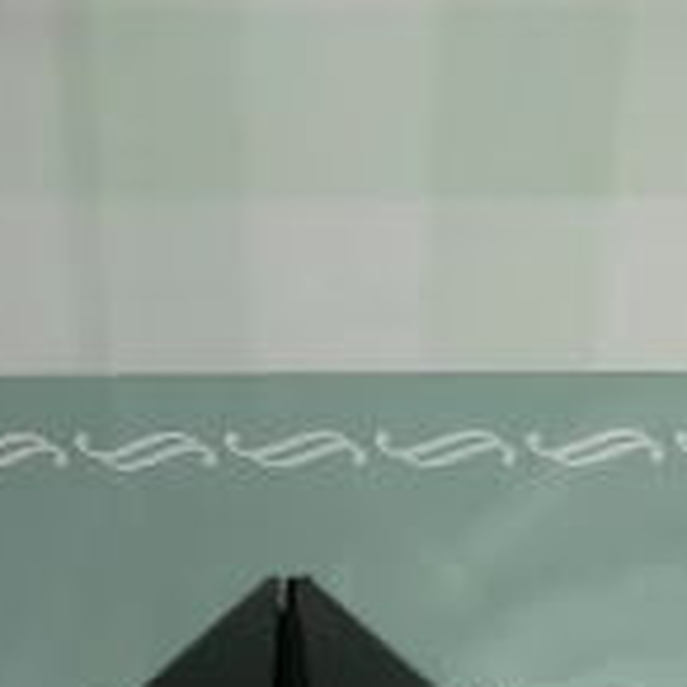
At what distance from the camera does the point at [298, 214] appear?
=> About 24.8 centimeters.
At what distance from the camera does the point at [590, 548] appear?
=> About 28.0 centimeters.
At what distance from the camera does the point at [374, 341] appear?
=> About 25.9 centimeters.
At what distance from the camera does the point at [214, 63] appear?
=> About 23.7 centimeters.
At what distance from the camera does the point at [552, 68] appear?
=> About 24.3 centimeters.
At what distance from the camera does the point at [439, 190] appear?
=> About 24.9 centimeters.
